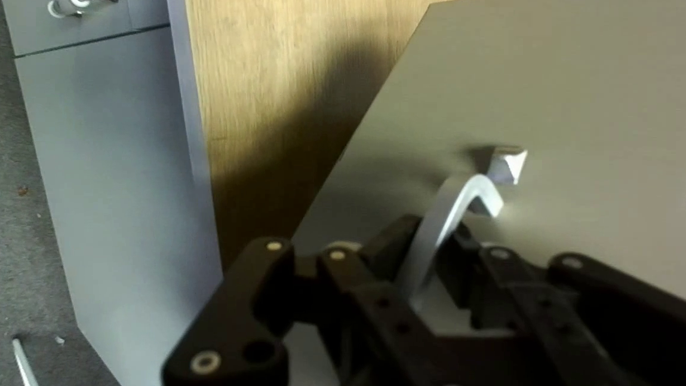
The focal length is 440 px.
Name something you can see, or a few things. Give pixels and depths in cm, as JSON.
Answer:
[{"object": "metal drawer handle", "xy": [441, 227], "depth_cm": 14.2}, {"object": "squared metal knob", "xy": [505, 165], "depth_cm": 17.5}, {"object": "wood-topped counter", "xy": [290, 51], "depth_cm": 36.7}]

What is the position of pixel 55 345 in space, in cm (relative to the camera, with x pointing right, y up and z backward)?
(-70.1, -37.1, -105.7)

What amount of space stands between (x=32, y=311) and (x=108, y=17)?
877 mm

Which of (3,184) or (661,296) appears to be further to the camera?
(3,184)

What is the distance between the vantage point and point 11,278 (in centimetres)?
97.0

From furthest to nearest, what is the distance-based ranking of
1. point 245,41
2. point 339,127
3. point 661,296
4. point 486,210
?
point 339,127 > point 245,41 > point 486,210 > point 661,296

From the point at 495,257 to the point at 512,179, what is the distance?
0.060 m

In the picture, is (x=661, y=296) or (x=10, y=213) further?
(x=10, y=213)

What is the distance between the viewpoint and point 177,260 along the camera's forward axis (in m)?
0.433

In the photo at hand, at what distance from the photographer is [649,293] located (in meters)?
0.109

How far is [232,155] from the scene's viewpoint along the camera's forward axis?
0.345 metres

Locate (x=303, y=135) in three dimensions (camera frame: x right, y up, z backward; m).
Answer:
(-0.036, 0.051, -0.393)

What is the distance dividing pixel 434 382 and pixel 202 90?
293 mm

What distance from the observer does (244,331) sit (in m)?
0.092

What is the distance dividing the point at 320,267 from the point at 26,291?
1154 mm

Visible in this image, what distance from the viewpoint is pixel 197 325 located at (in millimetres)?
93

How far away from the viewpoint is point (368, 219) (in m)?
0.200

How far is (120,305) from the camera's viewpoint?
0.640 metres
